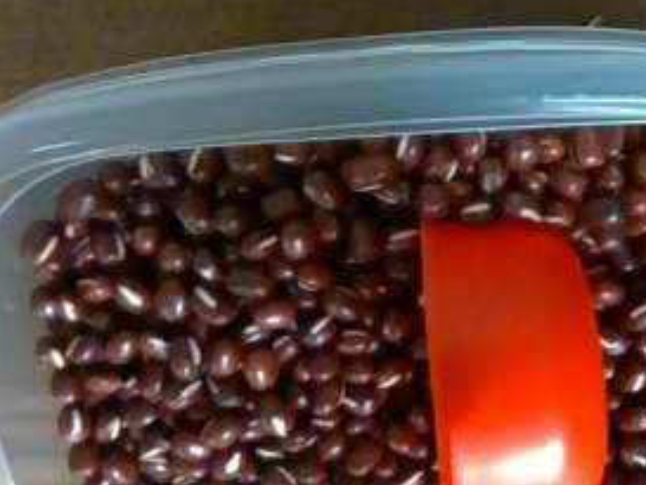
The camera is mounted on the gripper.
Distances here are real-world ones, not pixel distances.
What is the distance between the spot at pixel [282, 429] and the spot at pixel [616, 483], measured point to point? Reply in plain English.
I get 65 millimetres.
What is the distance between the spot at pixel [304, 214] and the spot at pixel [8, 391], measured point to point? Reply in plain English.
I get 58 millimetres.
What is the distance between the spot at pixel [443, 10] and the spot at pixel [110, 138], measured point to point? Reply in plain English.
I get 87 millimetres.
Is the spot at pixel [443, 10] nearer to the camera than the spot at pixel [304, 214], or the other way round? Reply in plain English.
The spot at pixel [304, 214], it seems.
Estimate the distance between the camera and the spot at pixel [282, 429]. Reply in plain English.
The camera is 141 millimetres from the spot at pixel [282, 429].
Please identify which of the spot at pixel [95, 20] and the spot at pixel [8, 391] is nearest the camera. Reply in plain English.
the spot at pixel [8, 391]
In this photo, does the spot at pixel [616, 483] lie less than 80 millimetres from the point the shot was taken from? Write 1 for yes and 0 for no.
0
